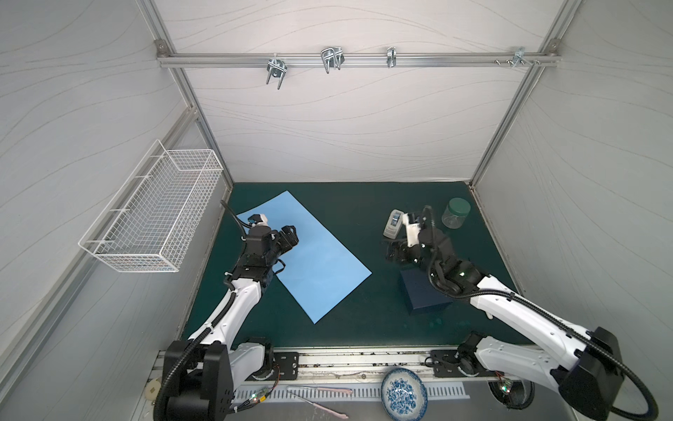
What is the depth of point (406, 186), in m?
1.240
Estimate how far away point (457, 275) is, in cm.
56.4
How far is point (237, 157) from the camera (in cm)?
115.3
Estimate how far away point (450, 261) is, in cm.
58.7
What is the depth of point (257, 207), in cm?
113.8
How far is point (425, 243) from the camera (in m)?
0.578
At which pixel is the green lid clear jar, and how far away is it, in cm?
(454, 215), 102.8 cm
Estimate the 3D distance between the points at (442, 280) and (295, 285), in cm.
51.8
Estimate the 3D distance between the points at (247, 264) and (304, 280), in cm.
28.6
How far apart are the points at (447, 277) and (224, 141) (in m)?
1.001
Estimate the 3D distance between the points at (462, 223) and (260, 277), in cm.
84.0
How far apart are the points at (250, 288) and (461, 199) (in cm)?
86.3
